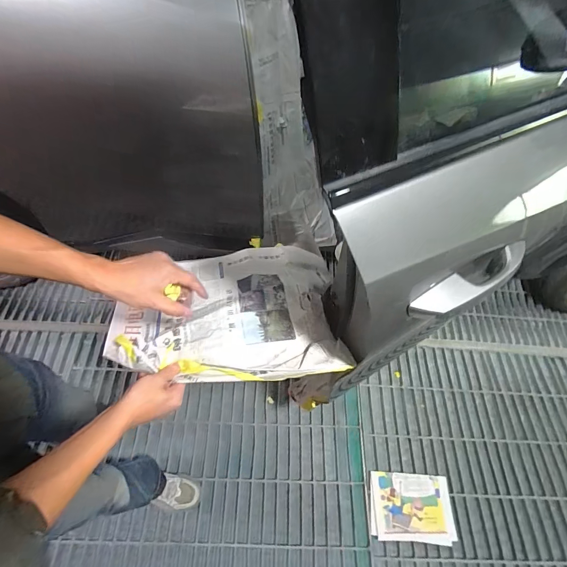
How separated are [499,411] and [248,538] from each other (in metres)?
1.057

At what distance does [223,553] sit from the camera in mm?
1098

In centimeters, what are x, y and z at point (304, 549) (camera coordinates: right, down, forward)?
(6.8, 85.6, 110.2)

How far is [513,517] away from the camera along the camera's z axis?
1.186m

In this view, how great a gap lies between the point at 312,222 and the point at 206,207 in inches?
15.24

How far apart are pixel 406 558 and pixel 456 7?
6.644ft

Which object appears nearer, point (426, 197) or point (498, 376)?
point (426, 197)

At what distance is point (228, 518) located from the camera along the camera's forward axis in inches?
45.22

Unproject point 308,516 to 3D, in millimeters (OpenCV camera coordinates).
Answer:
(85, 782, 1149)

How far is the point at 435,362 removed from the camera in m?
1.455

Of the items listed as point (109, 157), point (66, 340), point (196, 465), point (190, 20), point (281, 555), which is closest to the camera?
point (190, 20)

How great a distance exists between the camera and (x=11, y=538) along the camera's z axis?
312 mm

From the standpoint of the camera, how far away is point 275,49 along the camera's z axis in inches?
29.99

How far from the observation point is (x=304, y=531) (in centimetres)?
112.9

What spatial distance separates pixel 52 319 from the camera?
4.724ft

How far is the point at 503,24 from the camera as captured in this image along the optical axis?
1384 millimetres

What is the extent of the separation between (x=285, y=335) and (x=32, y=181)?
2.944 feet

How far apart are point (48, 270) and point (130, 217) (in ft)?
2.515

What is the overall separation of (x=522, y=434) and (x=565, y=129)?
1.135 metres

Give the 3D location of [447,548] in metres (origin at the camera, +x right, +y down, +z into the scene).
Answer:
(0.536, 0.867, 1.122)

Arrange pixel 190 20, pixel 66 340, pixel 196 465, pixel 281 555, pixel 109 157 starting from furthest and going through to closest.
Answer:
1. pixel 66 340
2. pixel 196 465
3. pixel 281 555
4. pixel 109 157
5. pixel 190 20

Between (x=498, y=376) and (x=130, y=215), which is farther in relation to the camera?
(x=498, y=376)

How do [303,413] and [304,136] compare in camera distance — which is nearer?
[304,136]
